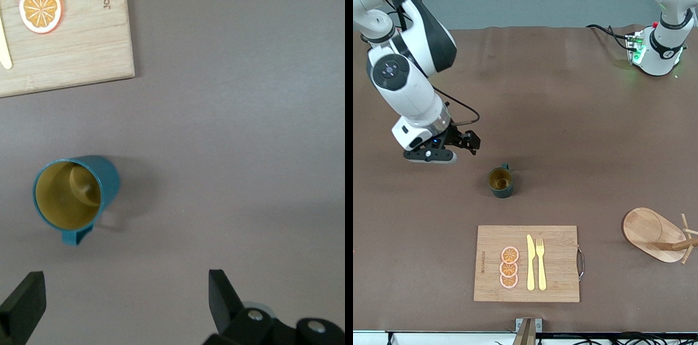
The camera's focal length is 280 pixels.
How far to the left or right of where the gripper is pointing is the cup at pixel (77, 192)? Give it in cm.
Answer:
8.2 left
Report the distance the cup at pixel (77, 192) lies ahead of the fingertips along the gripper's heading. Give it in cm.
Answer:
22.9
